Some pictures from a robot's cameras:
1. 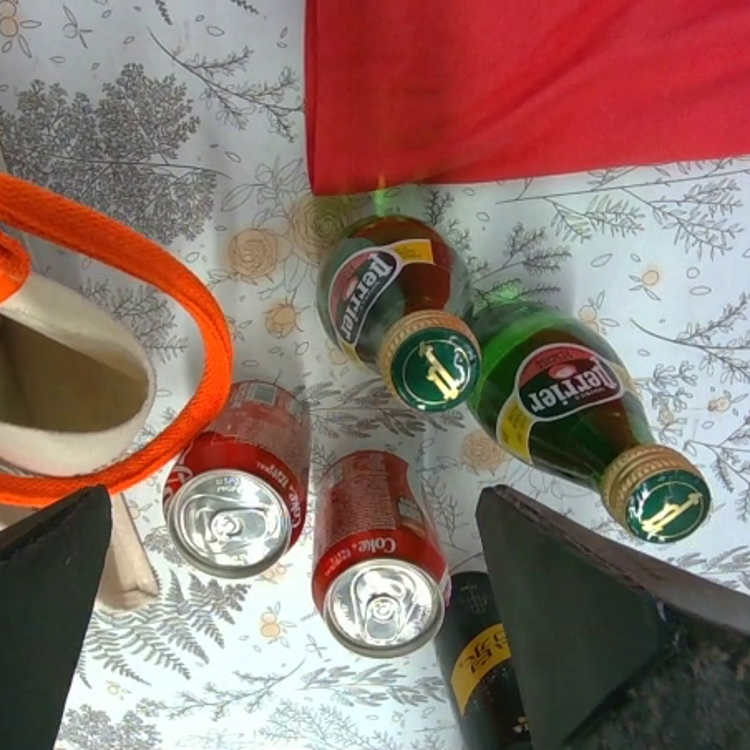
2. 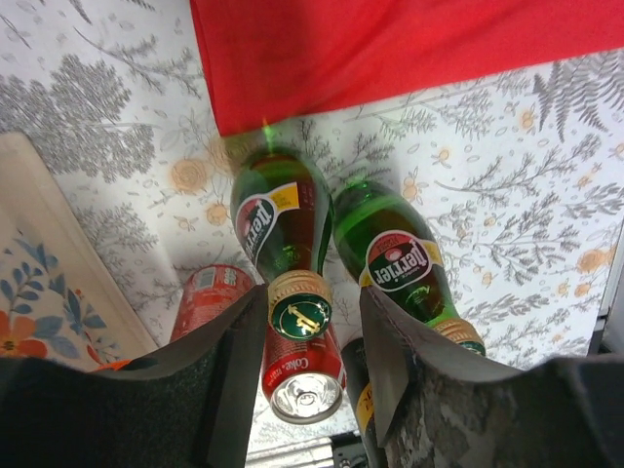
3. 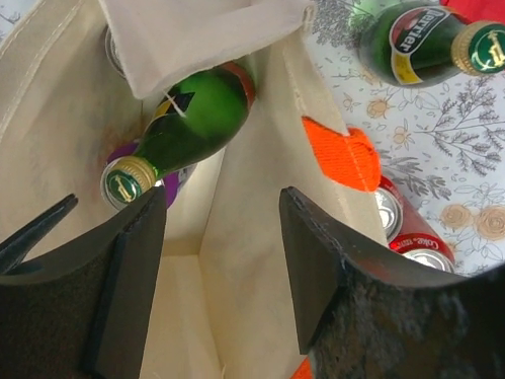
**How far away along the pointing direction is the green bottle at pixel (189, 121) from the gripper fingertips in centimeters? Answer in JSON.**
{"value_cm": 11.8}

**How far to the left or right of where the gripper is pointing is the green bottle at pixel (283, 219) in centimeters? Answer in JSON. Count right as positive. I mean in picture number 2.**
{"right_cm": -1.6}

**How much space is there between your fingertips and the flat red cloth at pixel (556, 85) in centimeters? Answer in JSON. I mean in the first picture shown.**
{"value_cm": 26.5}

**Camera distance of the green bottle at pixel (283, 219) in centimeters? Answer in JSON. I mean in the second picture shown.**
{"value_cm": 19.7}

